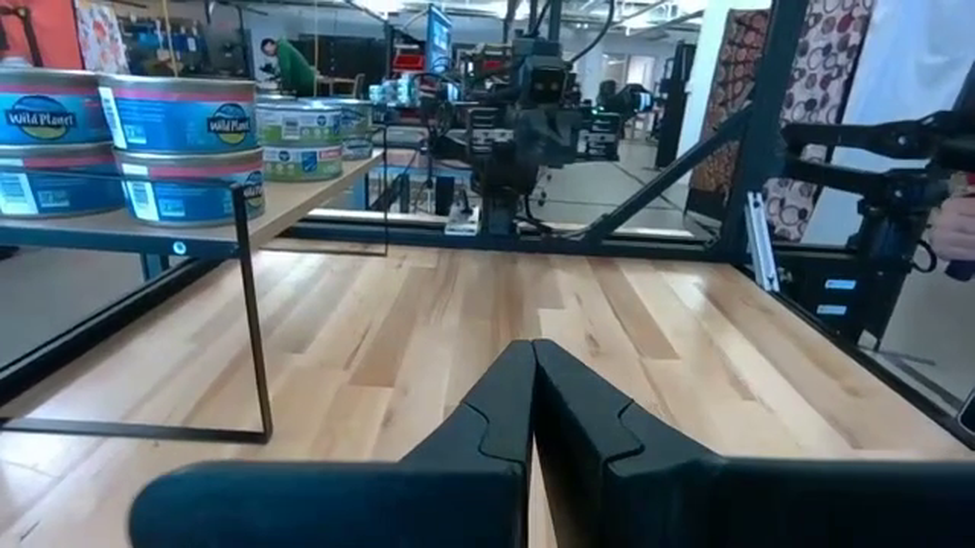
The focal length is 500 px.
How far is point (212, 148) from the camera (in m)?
0.293
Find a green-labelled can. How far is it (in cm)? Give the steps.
Position in the image: (296, 124)
Edges: (298, 102), (298, 146)
Size in pixels = 146 - 102 = 44 px
Physical size ≈ 3.8 cm
Distance from the camera = focal length · physical size / size in pixels = 500 · 3.8 / 44 = 43.2 cm
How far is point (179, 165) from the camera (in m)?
0.288
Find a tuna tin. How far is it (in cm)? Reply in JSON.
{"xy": [185, 198], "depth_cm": 29.6}
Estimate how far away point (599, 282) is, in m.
0.647
